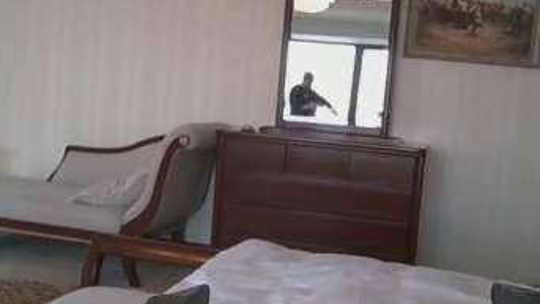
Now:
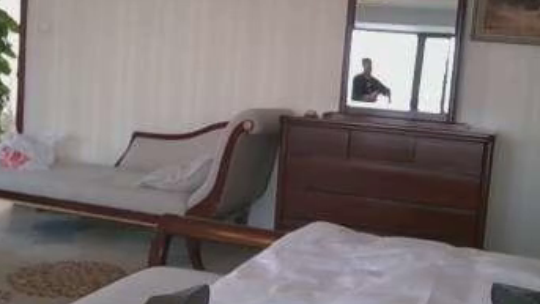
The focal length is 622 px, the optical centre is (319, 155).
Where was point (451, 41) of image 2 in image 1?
[385, 55]
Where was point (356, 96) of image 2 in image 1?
[293, 111]
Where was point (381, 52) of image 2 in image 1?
[318, 66]
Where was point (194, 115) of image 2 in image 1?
[129, 129]
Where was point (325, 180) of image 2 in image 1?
[261, 194]
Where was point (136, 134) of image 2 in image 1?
[69, 148]
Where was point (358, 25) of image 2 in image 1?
[295, 38]
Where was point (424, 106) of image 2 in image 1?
[360, 120]
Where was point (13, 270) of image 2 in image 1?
out of view
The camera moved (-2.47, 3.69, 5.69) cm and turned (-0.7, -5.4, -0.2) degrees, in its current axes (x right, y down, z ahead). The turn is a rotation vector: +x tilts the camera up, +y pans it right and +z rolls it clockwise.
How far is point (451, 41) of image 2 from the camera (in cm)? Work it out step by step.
Match in image 1: (385, 55)
Lens distortion: small
Corrected for the turn = (385, 55) rotated by (0.7, 5.4, 0.2) degrees = (446, 46)
Disparity in x = 446 - 451 = -5 px, too small to triangulate
Depth ≈ 364.7 cm
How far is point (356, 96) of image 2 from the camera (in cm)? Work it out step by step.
Match in image 1: (293, 111)
Lens distortion: small
Corrected for the turn = (293, 111) rotated by (0.7, 5.4, 0.2) degrees = (352, 103)
Disparity in y = 103 - 96 = 7 px, too small to triangulate
Depth ≈ 381.7 cm
